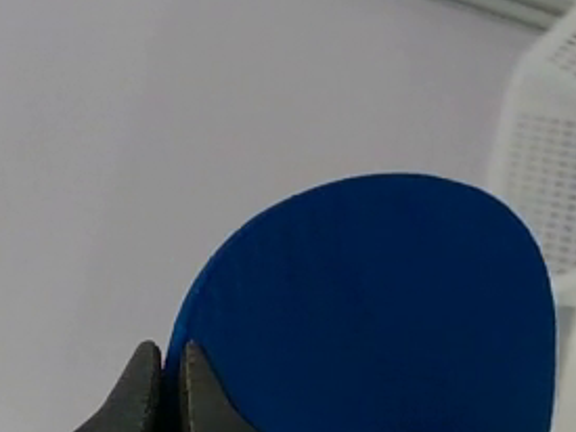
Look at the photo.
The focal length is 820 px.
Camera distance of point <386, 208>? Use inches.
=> Around 7.1 inches
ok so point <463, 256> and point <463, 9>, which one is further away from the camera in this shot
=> Point <463, 9>
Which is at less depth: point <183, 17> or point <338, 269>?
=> Point <338, 269>
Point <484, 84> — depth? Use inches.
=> Around 34.5 inches
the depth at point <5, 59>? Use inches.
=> Around 30.7 inches
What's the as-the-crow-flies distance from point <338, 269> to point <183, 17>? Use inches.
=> Around 27.3 inches
